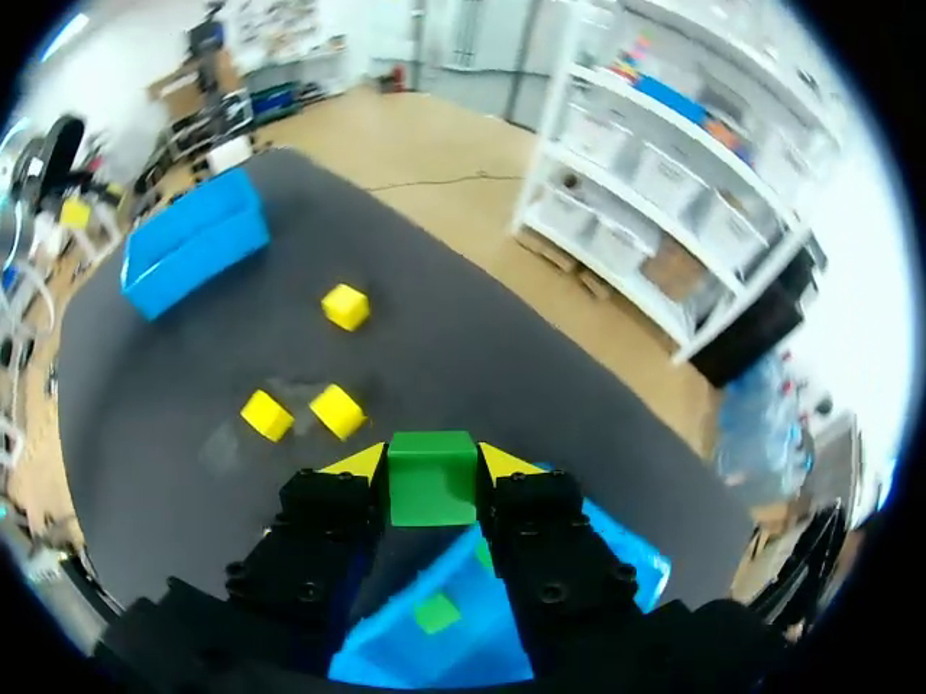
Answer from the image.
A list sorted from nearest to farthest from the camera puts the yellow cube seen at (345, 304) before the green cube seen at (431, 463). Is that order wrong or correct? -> wrong
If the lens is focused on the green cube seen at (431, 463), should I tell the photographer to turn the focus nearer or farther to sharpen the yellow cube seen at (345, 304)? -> farther
